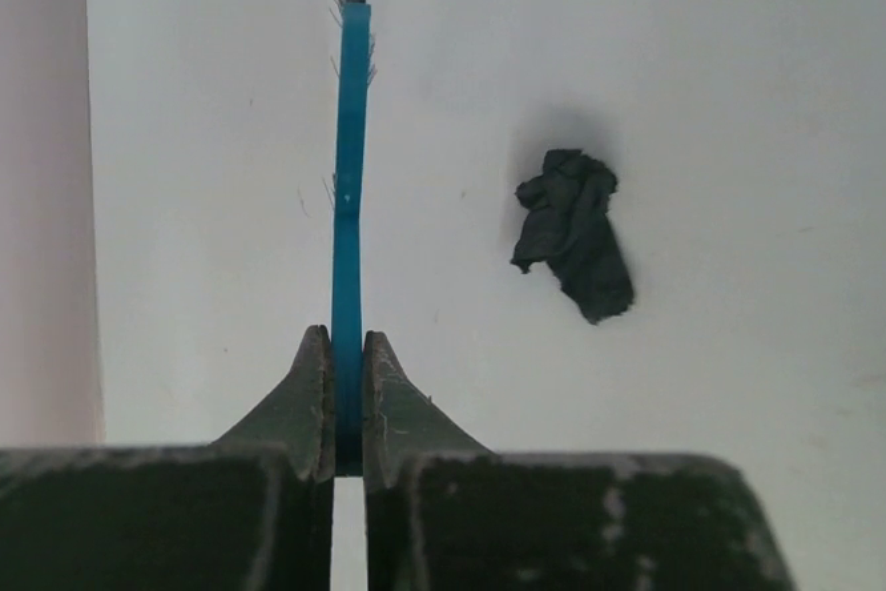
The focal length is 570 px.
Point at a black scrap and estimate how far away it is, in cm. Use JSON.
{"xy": [566, 238], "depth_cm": 25.6}
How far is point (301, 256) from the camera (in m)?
0.35
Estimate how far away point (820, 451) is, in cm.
22.9
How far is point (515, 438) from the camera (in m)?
0.29
